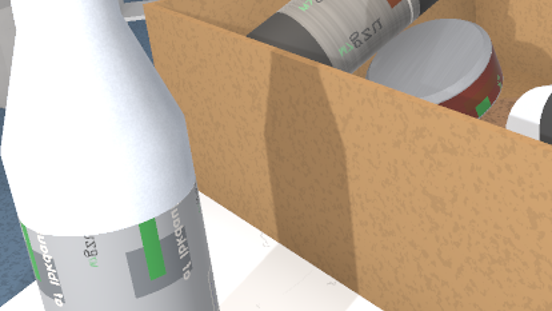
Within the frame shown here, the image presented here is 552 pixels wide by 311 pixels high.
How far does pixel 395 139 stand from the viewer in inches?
13.59

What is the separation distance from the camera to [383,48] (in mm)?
529

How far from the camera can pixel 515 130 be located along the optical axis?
0.408m

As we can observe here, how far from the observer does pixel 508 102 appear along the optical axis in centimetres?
54.2

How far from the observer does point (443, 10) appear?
2.164ft

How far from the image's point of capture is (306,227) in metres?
0.439

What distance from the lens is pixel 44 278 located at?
0.948ft
